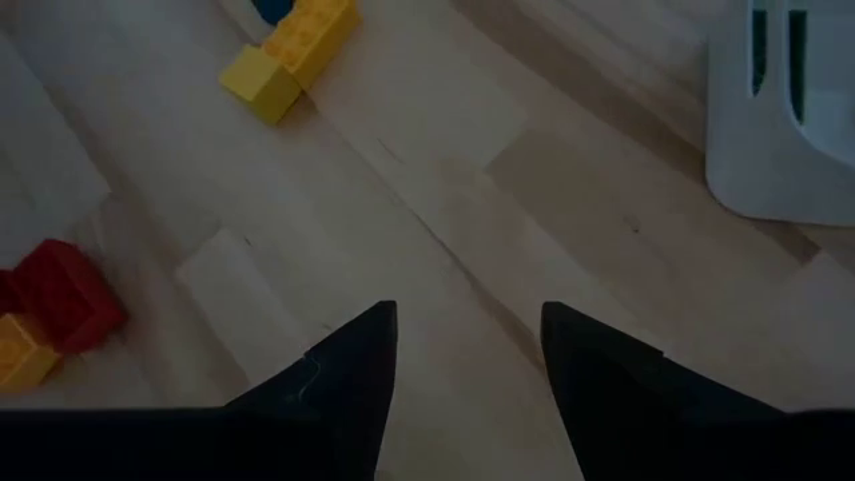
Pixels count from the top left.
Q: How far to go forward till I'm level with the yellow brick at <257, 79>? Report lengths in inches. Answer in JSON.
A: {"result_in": 6.9}
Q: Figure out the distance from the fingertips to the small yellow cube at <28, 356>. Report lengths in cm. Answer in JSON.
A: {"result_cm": 27.5}
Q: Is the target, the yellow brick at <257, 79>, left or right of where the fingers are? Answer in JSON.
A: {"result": "left"}
